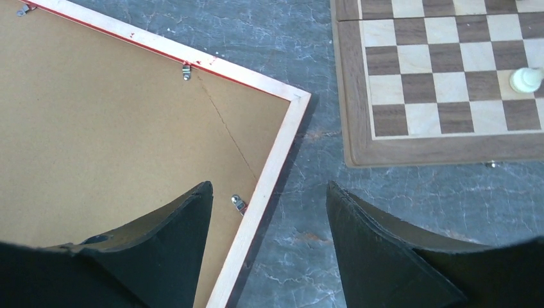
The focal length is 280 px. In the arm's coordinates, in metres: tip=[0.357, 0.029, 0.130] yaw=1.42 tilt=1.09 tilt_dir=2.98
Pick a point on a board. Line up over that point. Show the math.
Board: pixel (433, 104)
Where the gripper would land: (268, 197)
Error right in the picture ≈ 0.154 m
Error up in the picture ≈ 0.084 m
Picture right, in the arm's axes = (cos(yaw), sin(yaw)) = (cos(1.42), sin(1.42)) = (0.150, 0.989)
Picture up, in the arm's axes = (-sin(yaw), cos(yaw)) = (-0.989, 0.150)
Move = error right × picture right + error up × picture up = 0.154 × (0.150, 0.989) + 0.084 × (-0.989, 0.150) = (-0.060, 0.165) m
Target = tip + move = (0.357, 0.029) + (-0.060, 0.165) = (0.297, 0.194) m
Distance to move = √((-0.060)² + 0.165²) = 0.176 m
Lined up before moving (within 0.02 m)? 0.176 ≥ 0.02, so no
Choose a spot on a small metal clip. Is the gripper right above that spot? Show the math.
Small metal clip: pixel (237, 200)
Where the gripper would land: (268, 197)
Error right in the picture ≈ -0.029 m
Error up in the picture ≈ -0.002 m
Picture right, in the arm's axes = (cos(yaw), sin(yaw)) = (cos(1.42), sin(1.42)) = (0.150, 0.989)
Picture up, in the arm's axes = (-sin(yaw), cos(yaw)) = (-0.989, 0.150)
Move = error right × picture right + error up × picture up = -0.029 × (0.150, 0.989) + (-0.002) × (-0.989, 0.150) = (-0.002, -0.029) m
Target = tip + move = (0.357, 0.029) + (-0.002, -0.029) = (0.355, 0.000) m
Distance to move = √((-0.002)² + (-0.029)²) = 0.029 m
Lined up (within 0.02 m)? 0.029 ≥ 0.02, so no
